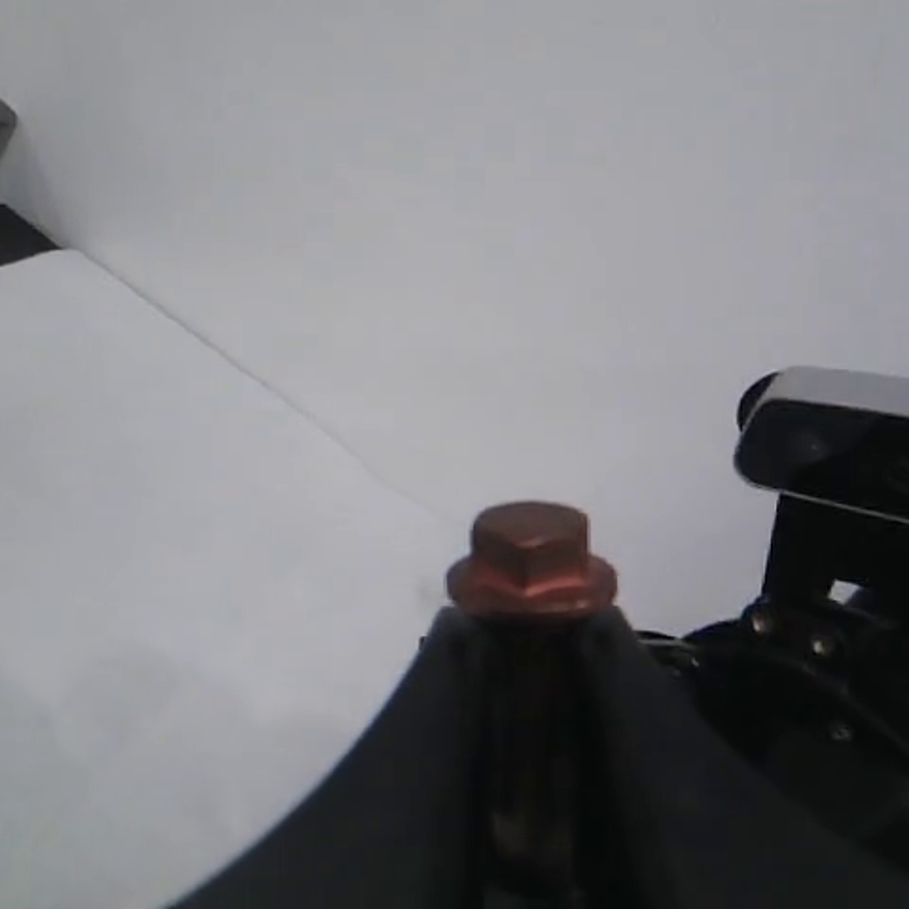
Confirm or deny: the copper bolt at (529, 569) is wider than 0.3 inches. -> yep
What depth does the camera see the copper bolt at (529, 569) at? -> 4.2 inches
